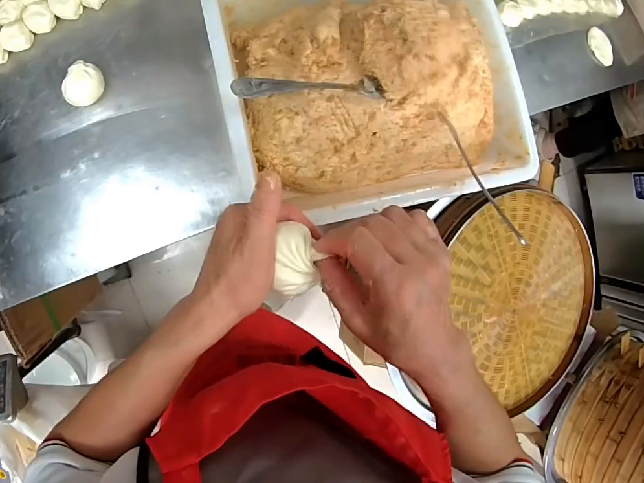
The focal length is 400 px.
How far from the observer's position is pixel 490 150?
0.497 metres

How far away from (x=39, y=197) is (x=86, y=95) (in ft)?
0.489

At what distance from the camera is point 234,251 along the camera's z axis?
0.258m

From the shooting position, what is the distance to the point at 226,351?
58.9 centimetres

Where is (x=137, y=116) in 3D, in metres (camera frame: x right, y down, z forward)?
(-0.222, -0.155, 0.432)

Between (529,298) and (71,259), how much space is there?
0.857 meters

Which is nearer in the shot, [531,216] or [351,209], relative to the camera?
[351,209]

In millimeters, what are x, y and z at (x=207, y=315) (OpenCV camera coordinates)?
(-79, 52, 265)

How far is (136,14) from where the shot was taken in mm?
425

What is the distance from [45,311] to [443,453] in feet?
2.261

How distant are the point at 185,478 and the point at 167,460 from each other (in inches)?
0.83

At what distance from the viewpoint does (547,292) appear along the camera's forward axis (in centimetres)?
80.6

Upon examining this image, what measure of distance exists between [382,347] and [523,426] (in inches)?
53.64

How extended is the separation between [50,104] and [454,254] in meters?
0.707

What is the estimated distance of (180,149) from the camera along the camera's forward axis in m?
0.449

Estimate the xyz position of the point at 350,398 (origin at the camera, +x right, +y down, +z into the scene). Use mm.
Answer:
(23, 111, 267)

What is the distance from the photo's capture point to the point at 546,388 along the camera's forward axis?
2.678 feet

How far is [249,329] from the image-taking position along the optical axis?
2.221ft

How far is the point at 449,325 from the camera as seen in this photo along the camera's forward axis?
10.58 inches
